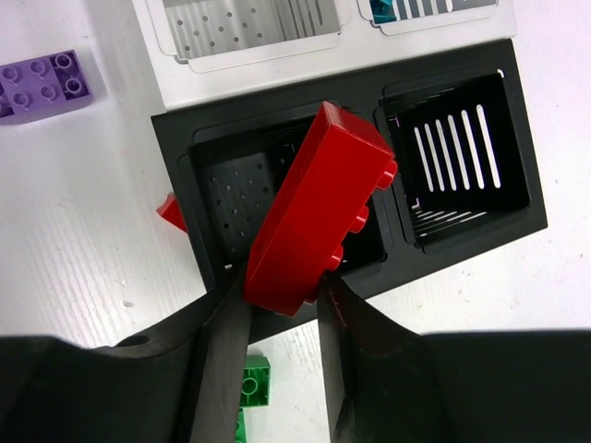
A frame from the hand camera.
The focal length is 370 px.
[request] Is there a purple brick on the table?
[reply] Yes, a purple brick is on the table at the left.
[request] Taking depth into account, what's the distance between the spot at <410, 221> and the spot at <416, 37>? Measure in centimetres. Answer in a sentence.
[reply] As the crow flies, the spot at <410, 221> to the spot at <416, 37> is 9.1 centimetres.
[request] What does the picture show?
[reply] A black gripper holds a red toy brick over a black two-compartment tray on a white surface, with a white tray and other toy bricks nearby.
[request] The long red brick at <319, 209> is how far from the spot at <474, 80>? Measure in centimetres. Answer in a sentence.
[reply] A straight line from the spot at <474, 80> to the long red brick at <319, 209> would be 14.6 centimetres long.
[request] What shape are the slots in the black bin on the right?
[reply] The slots are long and narrow with rounded ends.
[request] depth of the long red brick at <319, 209>
Measure in centimetres. Answer in a sentence.
[reply] The photo places the long red brick at <319, 209> at a depth of 10.6 centimetres.
[request] If I'm looking through this camera, how far away is the spot at <410, 221>? Measure in centimetres. Answer in a sentence.
[reply] The camera sees the spot at <410, 221> at a depth of 18.1 centimetres.
